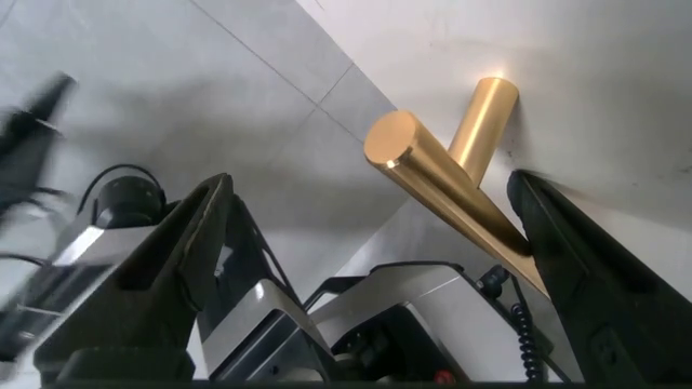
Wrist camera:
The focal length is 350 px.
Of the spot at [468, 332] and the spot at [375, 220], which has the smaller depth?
spot at [468, 332]
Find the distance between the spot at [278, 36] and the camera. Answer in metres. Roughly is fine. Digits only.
0.57
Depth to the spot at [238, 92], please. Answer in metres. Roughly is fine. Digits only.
0.62
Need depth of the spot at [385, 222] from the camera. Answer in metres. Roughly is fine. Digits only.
0.96
